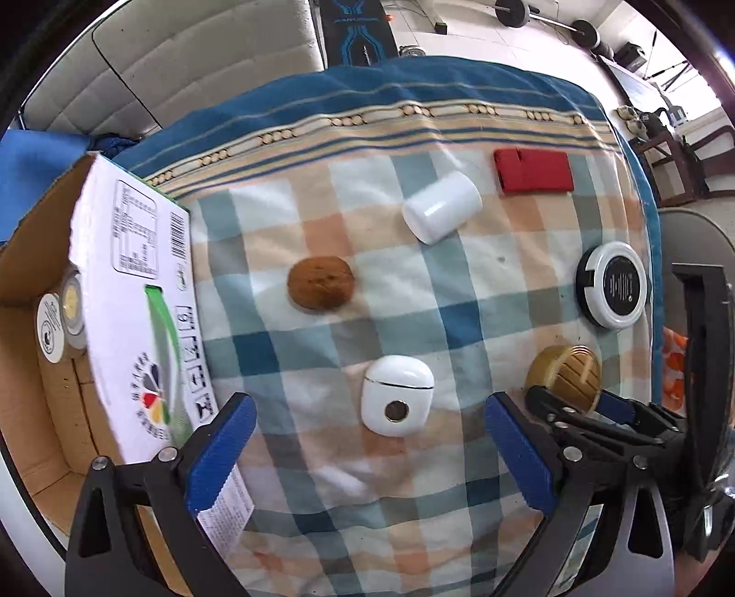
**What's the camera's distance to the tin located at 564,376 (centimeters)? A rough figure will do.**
approx. 16 cm

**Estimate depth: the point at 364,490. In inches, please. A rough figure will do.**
approx. 7 in

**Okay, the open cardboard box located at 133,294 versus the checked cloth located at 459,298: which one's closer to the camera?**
the open cardboard box

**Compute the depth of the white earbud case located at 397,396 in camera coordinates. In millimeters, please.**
approx. 171 mm

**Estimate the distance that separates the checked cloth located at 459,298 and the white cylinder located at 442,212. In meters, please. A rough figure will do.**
approx. 0.06 m

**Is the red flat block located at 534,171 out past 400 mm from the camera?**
no

